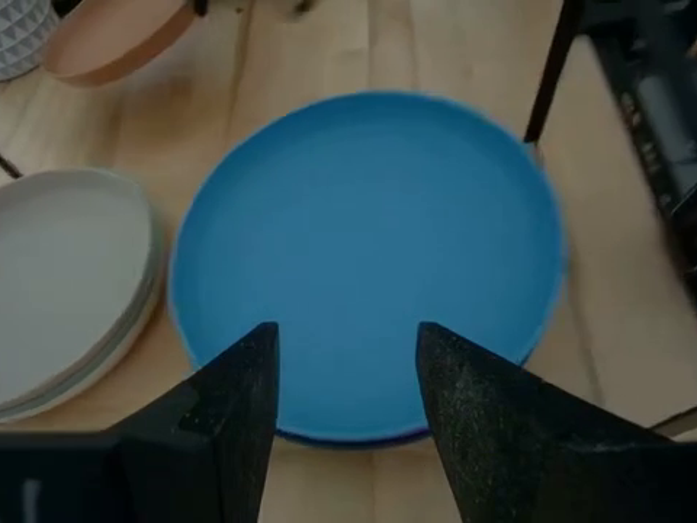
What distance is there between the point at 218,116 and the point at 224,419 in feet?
1.479

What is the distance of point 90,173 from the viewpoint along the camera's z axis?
339 millimetres

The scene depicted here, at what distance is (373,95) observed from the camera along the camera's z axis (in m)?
0.291

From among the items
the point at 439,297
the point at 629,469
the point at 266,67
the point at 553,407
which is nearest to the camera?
the point at 629,469

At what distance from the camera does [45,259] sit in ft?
1.077

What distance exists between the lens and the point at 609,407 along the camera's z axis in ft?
0.940

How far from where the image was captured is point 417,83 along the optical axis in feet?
1.487

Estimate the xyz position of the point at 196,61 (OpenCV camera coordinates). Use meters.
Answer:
(-0.172, -0.226, 0.520)

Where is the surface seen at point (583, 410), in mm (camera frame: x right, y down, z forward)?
(33, 21, 68)

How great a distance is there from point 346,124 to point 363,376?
0.509 ft

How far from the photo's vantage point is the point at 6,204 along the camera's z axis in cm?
34.2

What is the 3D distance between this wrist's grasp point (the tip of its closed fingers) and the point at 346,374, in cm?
14.3

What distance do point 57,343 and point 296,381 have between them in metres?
0.168

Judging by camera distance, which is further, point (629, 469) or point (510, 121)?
point (510, 121)

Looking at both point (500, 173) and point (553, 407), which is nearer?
point (553, 407)

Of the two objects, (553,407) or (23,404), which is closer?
(553,407)

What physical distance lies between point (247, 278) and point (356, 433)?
11.6 centimetres

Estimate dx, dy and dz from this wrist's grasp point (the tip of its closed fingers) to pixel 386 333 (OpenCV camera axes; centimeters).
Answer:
(1.9, 1.9, 14.8)

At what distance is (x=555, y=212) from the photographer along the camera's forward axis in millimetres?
234

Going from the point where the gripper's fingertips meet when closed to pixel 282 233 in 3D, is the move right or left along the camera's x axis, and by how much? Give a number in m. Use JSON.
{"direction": "left", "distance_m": 0.043}

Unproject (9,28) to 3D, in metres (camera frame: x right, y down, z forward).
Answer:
(-0.401, -0.276, 0.523)

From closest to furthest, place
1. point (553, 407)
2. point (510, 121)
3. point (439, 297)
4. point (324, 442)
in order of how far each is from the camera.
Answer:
1. point (553, 407)
2. point (324, 442)
3. point (439, 297)
4. point (510, 121)

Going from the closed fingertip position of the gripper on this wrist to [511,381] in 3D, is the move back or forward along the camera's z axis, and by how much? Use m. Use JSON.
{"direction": "back", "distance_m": 0.034}

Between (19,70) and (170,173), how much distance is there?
31.6cm

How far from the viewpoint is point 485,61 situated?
45.9 centimetres

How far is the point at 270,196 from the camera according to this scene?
294 millimetres

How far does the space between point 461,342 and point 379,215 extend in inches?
7.81
